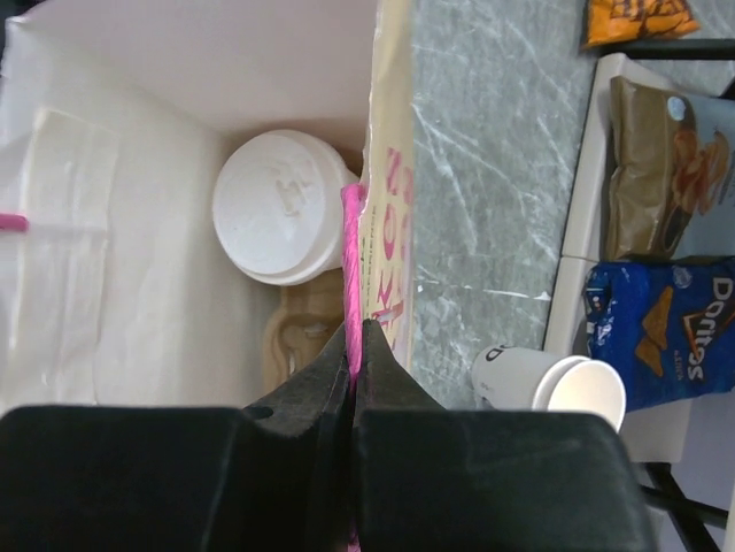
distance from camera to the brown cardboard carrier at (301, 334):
0.331 m.
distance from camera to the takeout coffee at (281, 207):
0.239 m.
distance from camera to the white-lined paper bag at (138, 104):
0.208 m.
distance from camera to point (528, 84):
0.480 m.
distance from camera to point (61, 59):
0.178 m.
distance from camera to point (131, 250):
0.218 m.
